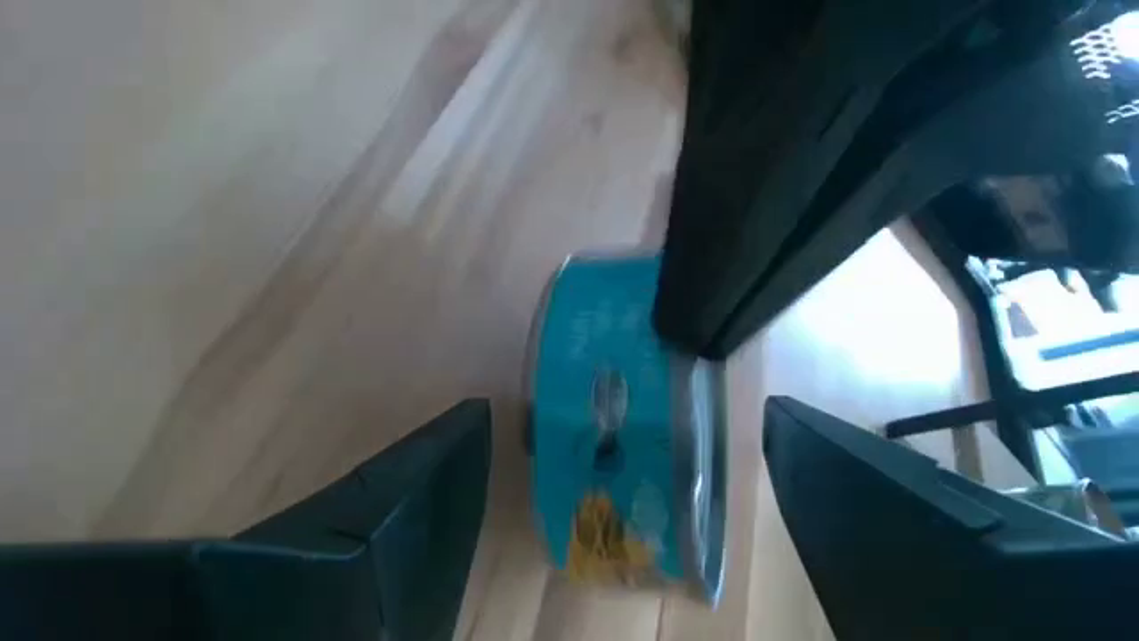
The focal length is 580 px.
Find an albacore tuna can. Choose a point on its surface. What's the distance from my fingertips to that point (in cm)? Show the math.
Where the fingertips would meet: at (636, 420), depth: about 10.9 cm
Albacore tuna can: at (627, 397), depth: about 10.6 cm
Forward = object depth - fingertip depth = 10.6 - 10.9 = -0.3 cm
Right of the fingertips: about -0.2 cm
Down from the fingertips: about -0.5 cm
Straight-line distance = sqrt(forward^2 + right^2 + down^2) = sqrt((-0.3)^2 + (-0.2)^2 + (-0.5)^2) = 0.6 cm
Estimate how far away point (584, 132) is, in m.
0.229
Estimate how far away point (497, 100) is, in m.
0.201
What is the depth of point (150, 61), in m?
0.128
